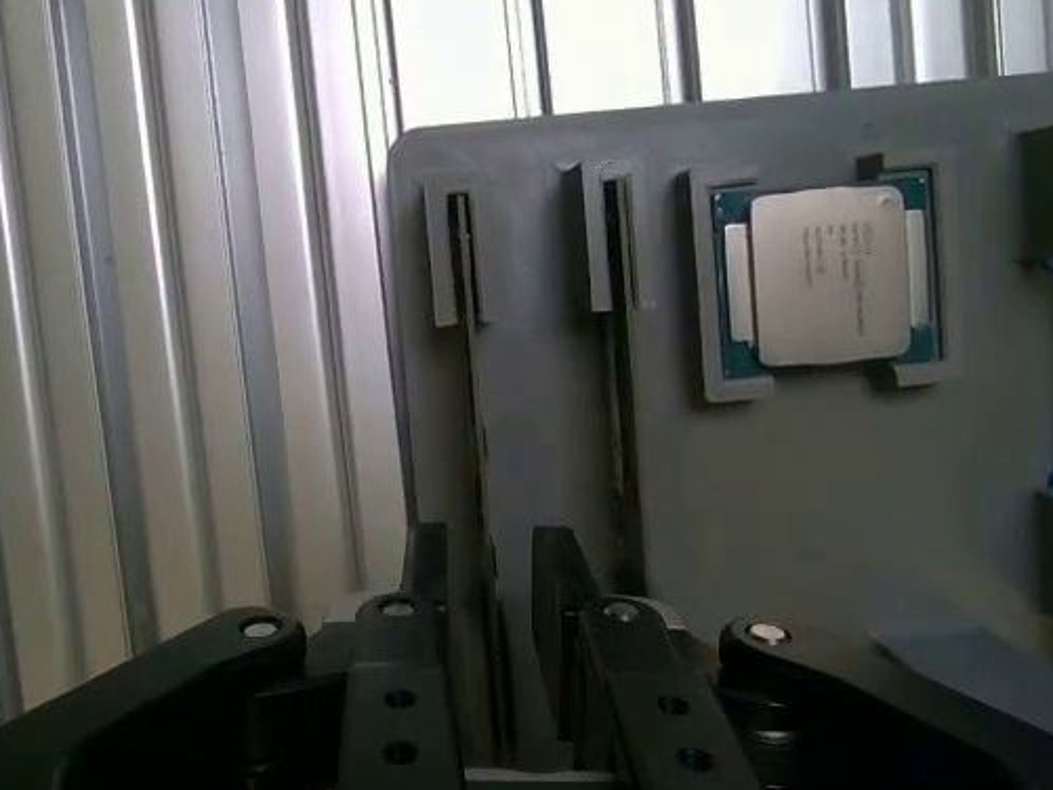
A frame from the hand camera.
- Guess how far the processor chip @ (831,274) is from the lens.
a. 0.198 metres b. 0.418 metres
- a. 0.198 metres
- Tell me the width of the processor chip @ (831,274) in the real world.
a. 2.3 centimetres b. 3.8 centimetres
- b. 3.8 centimetres
